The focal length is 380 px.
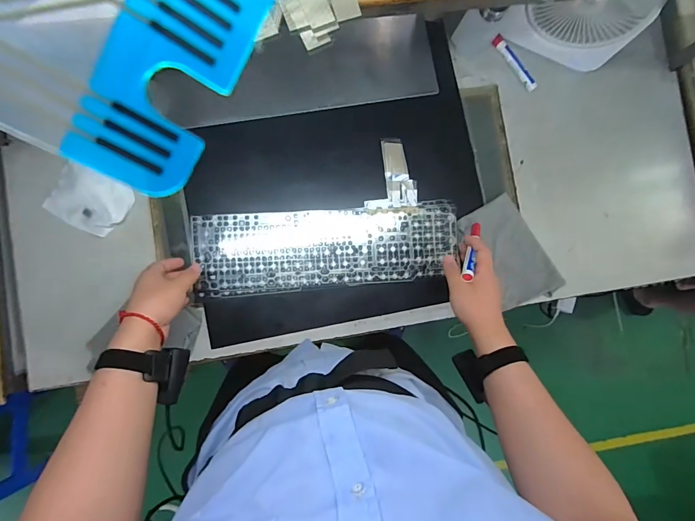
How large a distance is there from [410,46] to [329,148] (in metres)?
0.230

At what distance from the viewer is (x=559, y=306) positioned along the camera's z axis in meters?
1.100

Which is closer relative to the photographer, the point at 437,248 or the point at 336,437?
the point at 336,437

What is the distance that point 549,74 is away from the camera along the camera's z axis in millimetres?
678

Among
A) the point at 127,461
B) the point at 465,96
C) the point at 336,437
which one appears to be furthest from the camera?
the point at 465,96

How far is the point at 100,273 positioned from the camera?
59.4cm

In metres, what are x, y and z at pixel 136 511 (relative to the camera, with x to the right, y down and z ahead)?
(-0.205, 0.244, 0.370)

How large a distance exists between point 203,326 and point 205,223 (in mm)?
163

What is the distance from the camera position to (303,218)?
2.051 feet

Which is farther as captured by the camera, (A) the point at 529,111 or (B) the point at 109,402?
(A) the point at 529,111

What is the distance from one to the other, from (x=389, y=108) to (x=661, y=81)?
525mm

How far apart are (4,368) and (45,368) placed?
0.071m

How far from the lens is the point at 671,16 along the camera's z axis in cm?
72.4

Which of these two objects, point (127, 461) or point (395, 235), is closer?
point (127, 461)

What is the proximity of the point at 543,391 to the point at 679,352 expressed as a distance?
5.766 feet

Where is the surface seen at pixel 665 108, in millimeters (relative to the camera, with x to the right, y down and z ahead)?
(578, -276, 693)

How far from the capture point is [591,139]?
68.8 centimetres

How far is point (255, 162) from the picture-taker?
2.083 feet

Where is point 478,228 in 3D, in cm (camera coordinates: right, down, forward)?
(21.8, -5.3, 63.4)

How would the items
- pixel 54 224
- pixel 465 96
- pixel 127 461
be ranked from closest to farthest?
1. pixel 127 461
2. pixel 54 224
3. pixel 465 96

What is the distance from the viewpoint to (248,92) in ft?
2.144

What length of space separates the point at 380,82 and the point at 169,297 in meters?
0.479

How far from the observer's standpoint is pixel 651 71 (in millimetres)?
713
